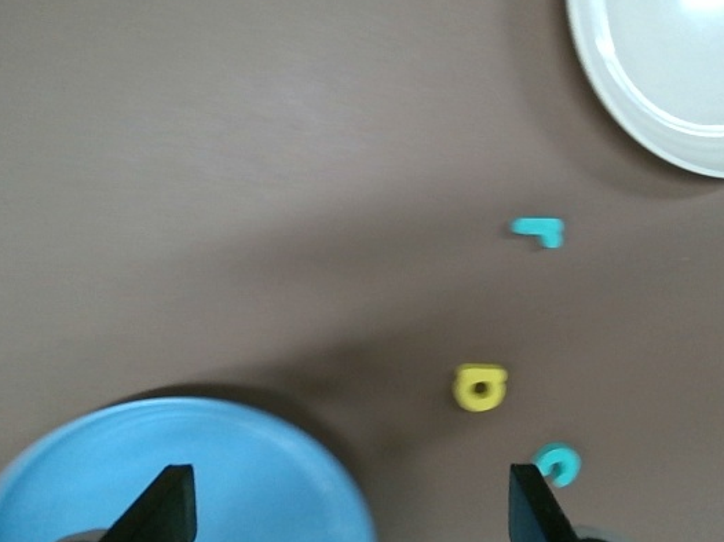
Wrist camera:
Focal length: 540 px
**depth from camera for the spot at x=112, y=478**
~28.3 centimeters.

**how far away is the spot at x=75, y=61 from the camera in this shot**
~25.8 centimeters.

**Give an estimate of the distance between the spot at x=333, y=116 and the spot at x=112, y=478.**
~22.1 centimeters.

